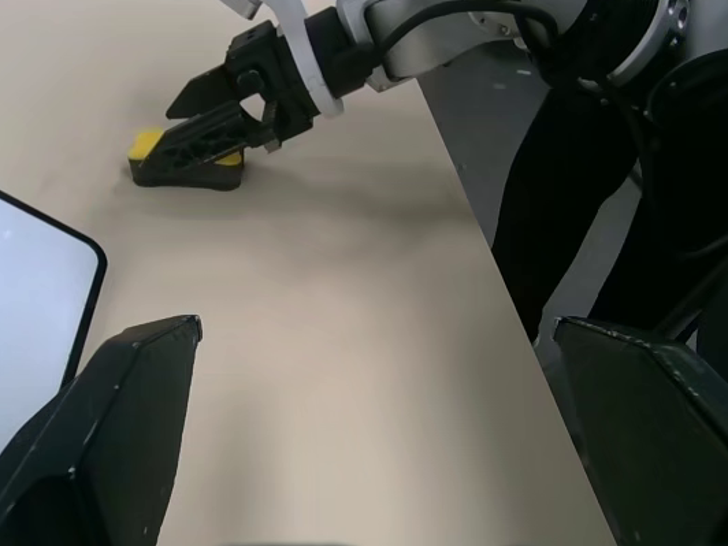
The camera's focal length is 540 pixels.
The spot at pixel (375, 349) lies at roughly 271 millimetres from the camera.
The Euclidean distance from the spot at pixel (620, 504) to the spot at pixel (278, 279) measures 232 millimetres.
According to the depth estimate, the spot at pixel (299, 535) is 201 millimetres from the camera.
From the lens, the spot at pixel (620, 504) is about 81 millimetres away.
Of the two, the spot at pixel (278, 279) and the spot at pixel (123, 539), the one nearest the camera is the spot at pixel (123, 539).
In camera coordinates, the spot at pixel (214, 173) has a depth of 325 millimetres.
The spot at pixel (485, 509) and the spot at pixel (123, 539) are 184 millimetres apart.
